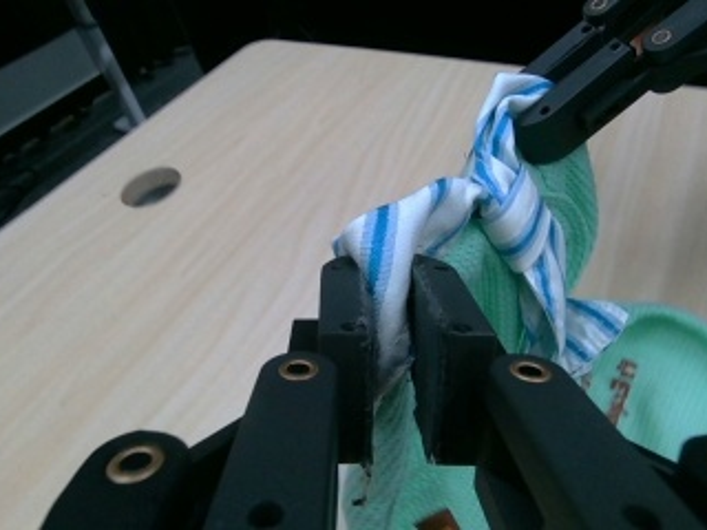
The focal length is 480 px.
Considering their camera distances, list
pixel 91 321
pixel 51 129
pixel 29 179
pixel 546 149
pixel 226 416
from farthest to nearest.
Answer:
pixel 51 129 → pixel 29 179 → pixel 91 321 → pixel 226 416 → pixel 546 149

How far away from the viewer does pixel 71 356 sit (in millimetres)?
277

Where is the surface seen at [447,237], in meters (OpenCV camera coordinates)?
(0.025, -0.007, 0.127)

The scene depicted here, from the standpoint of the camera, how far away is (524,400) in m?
0.064

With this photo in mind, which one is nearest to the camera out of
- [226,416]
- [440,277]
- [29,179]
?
[440,277]

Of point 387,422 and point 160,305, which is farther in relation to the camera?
point 160,305

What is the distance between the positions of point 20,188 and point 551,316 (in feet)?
6.396

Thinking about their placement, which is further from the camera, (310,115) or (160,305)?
(310,115)

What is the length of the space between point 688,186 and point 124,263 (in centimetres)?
36.9

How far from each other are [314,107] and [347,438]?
386 mm

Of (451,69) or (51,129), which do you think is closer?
(451,69)

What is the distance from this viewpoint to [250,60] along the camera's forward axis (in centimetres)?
50.7

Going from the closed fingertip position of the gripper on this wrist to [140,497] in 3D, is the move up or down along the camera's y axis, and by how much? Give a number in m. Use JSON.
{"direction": "down", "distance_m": 0.017}

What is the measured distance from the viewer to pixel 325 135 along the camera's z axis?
0.393 metres

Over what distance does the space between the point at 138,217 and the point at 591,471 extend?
14.27 inches

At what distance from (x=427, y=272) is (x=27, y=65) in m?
1.741

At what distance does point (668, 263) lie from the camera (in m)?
0.265

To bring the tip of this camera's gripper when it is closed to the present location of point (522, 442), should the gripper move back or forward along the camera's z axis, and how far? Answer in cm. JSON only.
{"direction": "back", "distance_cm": 5.4}

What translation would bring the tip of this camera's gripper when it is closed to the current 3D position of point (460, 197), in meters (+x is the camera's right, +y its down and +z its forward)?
(0.021, -0.025, 0.014)

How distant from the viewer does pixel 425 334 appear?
0.086 meters

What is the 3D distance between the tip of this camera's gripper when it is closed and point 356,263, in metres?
0.015

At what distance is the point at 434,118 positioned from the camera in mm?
388

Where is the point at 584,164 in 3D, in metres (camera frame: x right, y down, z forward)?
(0.082, -0.036, 0.171)

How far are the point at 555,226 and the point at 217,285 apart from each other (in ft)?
0.708

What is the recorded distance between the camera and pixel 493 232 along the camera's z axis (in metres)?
0.126

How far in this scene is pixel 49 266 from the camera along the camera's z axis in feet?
1.094

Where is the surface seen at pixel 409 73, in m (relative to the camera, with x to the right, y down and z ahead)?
(0.052, -0.175, 0.440)
